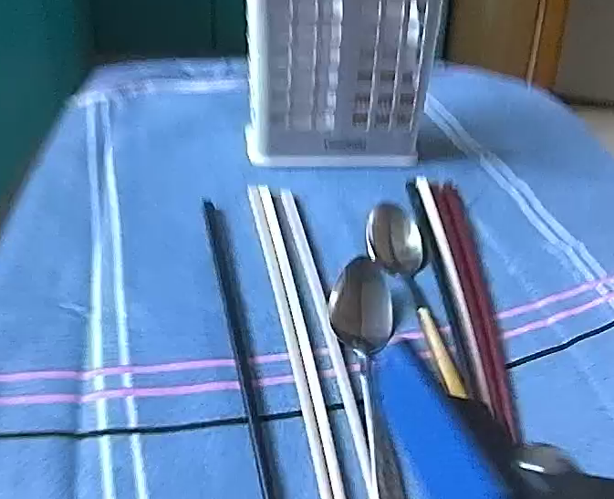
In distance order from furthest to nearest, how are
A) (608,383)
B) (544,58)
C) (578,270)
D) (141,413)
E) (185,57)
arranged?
(185,57), (544,58), (578,270), (608,383), (141,413)

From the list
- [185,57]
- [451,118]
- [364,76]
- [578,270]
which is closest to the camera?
[578,270]

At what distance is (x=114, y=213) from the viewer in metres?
0.36

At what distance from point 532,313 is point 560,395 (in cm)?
6.3

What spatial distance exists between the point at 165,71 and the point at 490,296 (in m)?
0.40

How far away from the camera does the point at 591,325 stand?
31.3 centimetres

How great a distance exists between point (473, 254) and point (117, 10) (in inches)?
70.15

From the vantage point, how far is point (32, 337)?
261mm

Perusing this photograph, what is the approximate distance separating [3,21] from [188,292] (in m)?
1.04

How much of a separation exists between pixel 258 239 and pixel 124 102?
0.23m

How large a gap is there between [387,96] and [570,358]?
0.751 feet

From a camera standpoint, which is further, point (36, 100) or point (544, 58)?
point (544, 58)

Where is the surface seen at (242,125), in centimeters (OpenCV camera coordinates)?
(-5.4, -10.6, 47.2)

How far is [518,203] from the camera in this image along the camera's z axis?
41.5 centimetres

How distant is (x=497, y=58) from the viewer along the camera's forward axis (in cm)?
159.2

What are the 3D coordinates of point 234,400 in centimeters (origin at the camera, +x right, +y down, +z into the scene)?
(-3.1, 7.0, 25.1)

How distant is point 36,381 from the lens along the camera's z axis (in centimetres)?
24.0

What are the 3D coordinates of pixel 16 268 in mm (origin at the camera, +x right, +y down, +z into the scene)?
(-170, 14, 302)

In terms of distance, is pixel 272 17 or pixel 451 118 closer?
pixel 272 17

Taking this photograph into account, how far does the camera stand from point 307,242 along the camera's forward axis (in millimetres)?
353

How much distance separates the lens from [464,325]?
303mm

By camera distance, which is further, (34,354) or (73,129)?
(73,129)

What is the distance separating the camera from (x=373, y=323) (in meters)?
0.29
